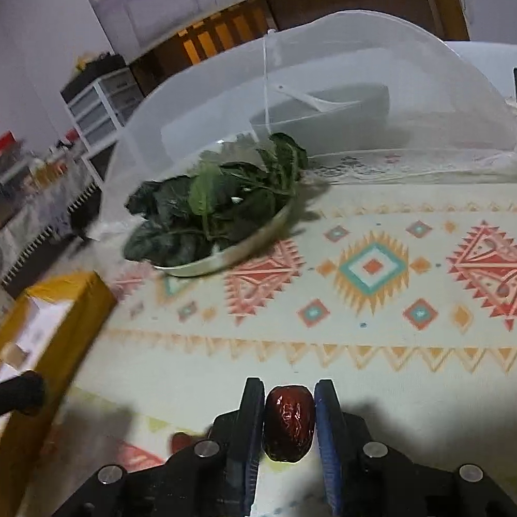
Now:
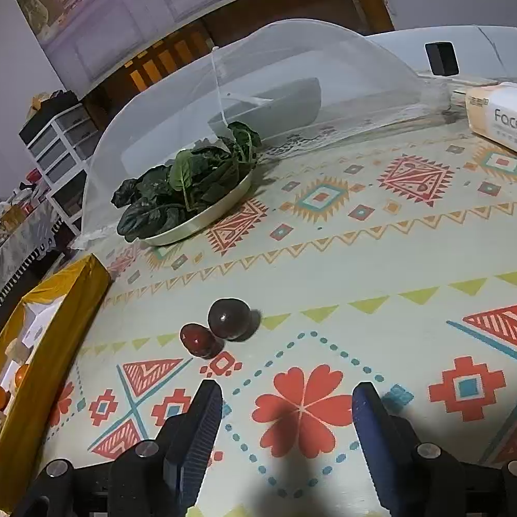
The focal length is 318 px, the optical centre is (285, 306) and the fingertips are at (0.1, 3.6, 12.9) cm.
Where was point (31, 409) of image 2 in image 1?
[20, 438]
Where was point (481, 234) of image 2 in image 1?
out of view
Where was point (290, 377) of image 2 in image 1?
out of view
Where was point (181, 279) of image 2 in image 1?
[185, 342]
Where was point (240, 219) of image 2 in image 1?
[268, 269]
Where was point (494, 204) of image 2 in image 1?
out of view
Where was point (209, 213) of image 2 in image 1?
[230, 253]
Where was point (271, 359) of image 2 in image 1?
[267, 513]
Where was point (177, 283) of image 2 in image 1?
[179, 345]
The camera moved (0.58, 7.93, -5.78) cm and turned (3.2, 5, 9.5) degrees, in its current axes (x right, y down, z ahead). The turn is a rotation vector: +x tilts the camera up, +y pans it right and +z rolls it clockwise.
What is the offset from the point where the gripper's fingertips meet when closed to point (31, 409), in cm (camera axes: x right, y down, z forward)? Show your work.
Same point in image 1: (20, 438)
Lens distortion: too large to triangulate
Estimated depth ~ 21.1 cm
Right of the camera ~ -23.3 cm
Down from the camera ~ 9.5 cm
Offset = (right, down, depth) - fingertips = (-23.3, 9.5, 21.1) - (0.1, 3.6, 12.9) = (-23.4, 5.9, 8.2) cm
Between the fingers? no
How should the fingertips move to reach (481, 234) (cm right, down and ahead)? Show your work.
Same point in image 1: out of view, so can't triangulate
Estimated depth ~ 18.2 cm
Right of the camera ~ 13.3 cm
Down from the camera ~ -4.8 cm
Offset = (right, down, depth) - fingertips = (13.3, -4.8, 18.2) - (0.1, 3.6, 12.9) = (13.2, -8.4, 5.3) cm
Between the fingers? no
